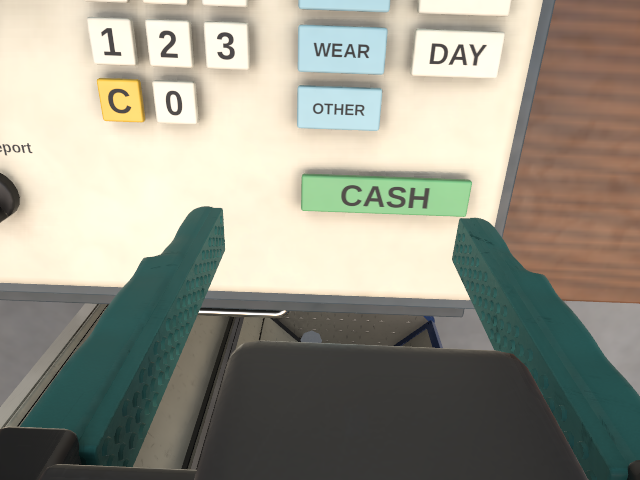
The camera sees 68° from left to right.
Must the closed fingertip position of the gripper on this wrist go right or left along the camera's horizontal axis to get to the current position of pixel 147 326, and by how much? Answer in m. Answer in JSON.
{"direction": "left", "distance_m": 0.044}

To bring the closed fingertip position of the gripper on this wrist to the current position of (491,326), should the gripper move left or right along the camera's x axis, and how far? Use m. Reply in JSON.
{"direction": "right", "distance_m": 0.040}

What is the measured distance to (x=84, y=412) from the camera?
0.08 metres

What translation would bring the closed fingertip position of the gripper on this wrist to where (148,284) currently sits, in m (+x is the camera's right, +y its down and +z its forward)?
(-0.049, 0.013, -0.051)

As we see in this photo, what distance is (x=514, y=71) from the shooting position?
0.26 m

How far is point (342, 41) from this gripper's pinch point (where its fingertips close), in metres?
0.13

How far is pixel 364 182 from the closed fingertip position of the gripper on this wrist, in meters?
0.12

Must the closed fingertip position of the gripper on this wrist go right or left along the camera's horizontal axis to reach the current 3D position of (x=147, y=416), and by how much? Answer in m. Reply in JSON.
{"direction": "left", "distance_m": 0.042}

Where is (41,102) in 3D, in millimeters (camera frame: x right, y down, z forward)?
(-158, -78, 270)

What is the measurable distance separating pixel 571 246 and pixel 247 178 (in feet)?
1.14

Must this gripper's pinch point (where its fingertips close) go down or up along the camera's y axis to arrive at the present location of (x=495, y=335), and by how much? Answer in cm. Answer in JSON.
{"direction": "down", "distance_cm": 2.7}

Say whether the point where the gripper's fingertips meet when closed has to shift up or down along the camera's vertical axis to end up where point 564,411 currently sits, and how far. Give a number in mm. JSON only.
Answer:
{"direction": "down", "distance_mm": 34}

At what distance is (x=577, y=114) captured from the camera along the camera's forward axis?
0.41 m

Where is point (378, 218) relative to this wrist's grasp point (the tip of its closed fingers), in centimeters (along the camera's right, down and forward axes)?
(3.0, -1.1, 13.0)

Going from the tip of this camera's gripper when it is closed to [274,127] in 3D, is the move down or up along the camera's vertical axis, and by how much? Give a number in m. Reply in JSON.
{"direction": "up", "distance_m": 0.062}

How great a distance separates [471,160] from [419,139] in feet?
0.11

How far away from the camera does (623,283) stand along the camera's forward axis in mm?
488

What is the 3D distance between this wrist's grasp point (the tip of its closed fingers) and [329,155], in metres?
0.12

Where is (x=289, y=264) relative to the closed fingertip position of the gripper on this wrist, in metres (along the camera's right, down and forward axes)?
(-0.027, 0.018, 0.145)

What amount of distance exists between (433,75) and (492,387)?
23.5cm
